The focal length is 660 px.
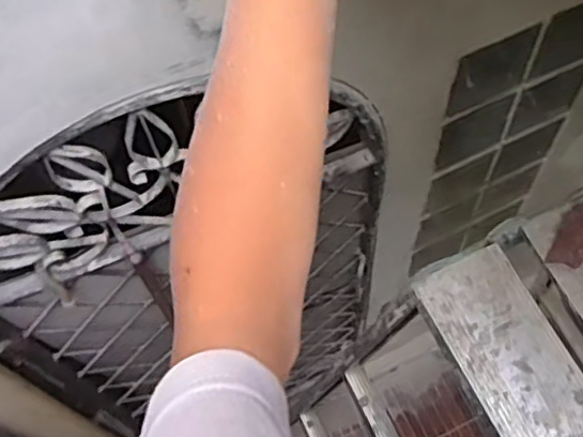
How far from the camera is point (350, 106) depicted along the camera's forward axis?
1.025 meters

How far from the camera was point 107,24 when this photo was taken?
0.733 m

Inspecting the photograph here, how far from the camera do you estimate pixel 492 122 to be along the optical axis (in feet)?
4.370

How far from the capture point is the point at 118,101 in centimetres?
83.7

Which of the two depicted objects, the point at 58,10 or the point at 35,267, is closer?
the point at 58,10

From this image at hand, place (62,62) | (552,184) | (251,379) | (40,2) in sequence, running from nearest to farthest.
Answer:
1. (251,379)
2. (40,2)
3. (62,62)
4. (552,184)

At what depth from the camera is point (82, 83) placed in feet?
2.583

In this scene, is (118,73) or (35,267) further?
(35,267)

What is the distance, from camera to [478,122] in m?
1.317

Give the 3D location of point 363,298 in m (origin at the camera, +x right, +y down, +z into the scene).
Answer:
(0.203, 0.224, 1.838)

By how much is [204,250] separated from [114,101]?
0.569m

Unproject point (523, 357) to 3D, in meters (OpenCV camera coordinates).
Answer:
(0.231, 0.138, 0.634)

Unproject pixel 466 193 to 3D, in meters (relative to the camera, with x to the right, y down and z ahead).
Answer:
(0.442, -0.063, 1.619)

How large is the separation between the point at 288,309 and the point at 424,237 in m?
1.521

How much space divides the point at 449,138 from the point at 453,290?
28.08 inches

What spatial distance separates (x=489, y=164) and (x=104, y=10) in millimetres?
1071

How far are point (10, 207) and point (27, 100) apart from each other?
22.4cm

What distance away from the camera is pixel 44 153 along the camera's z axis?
2.841 ft

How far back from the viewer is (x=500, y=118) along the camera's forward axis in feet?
4.331

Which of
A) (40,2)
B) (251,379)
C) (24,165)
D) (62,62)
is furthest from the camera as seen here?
(24,165)

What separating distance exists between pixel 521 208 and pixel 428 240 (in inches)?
10.82

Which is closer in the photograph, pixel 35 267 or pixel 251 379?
pixel 251 379

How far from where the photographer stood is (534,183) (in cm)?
171.8
